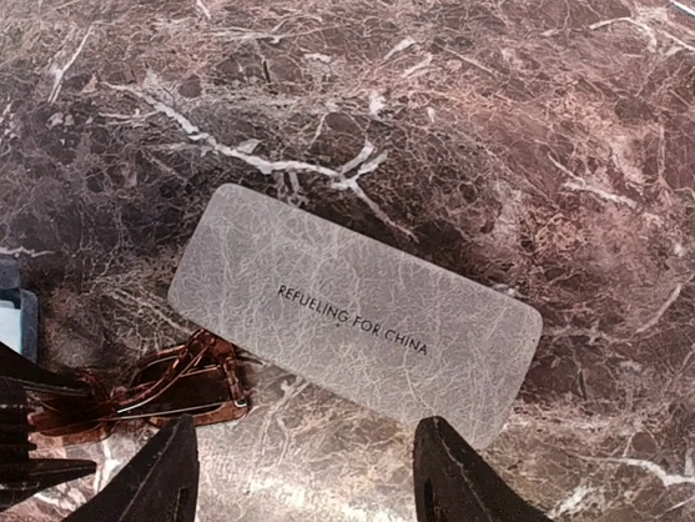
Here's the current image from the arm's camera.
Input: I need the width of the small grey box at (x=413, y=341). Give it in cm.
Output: Approx. 6.4 centimetres
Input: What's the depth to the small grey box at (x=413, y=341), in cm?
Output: Approx. 16.5 centimetres
